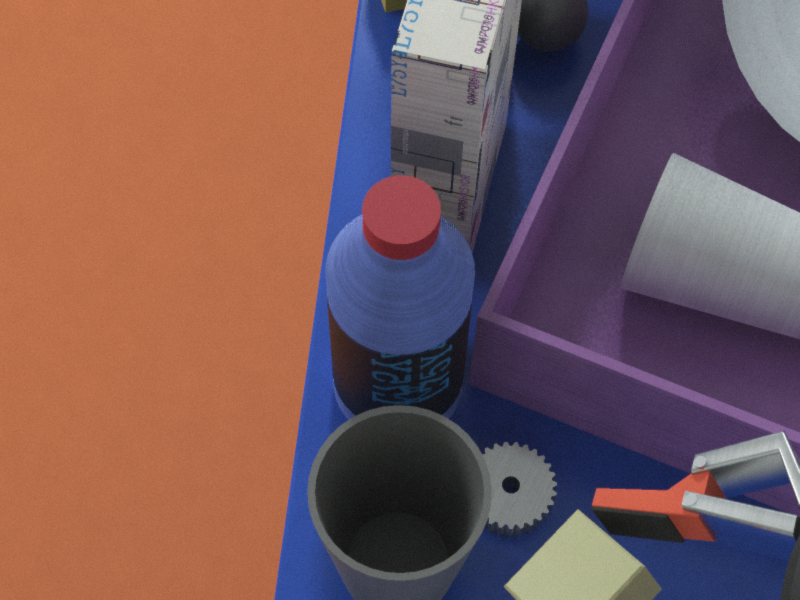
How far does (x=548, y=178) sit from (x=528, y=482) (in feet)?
0.451

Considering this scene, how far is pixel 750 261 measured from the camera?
720 mm

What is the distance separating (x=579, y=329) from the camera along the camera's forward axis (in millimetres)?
770

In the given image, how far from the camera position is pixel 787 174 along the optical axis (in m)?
0.808

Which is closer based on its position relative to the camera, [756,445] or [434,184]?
[756,445]

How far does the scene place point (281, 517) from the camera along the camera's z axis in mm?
1625

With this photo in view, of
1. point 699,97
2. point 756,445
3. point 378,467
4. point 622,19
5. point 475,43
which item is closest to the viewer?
point 756,445

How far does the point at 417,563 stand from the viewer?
2.352 ft

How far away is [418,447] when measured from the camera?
26.41 inches

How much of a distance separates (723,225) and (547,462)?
0.443 feet

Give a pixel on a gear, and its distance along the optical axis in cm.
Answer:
(527, 485), 72.3 cm

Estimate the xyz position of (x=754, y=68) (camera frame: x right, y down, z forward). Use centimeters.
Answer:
(17.3, -11.3, 78.3)

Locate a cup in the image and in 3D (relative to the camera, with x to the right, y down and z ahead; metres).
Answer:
(399, 502), at (0.000, 0.091, 0.718)

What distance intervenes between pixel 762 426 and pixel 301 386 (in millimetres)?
1050

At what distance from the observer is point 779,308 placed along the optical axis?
72.5 centimetres

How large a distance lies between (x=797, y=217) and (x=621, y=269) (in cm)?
9.3

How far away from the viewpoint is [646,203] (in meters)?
0.800

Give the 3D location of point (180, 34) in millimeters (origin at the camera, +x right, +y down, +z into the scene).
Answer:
(-258, -312, 1884)

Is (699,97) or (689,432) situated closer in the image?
(689,432)
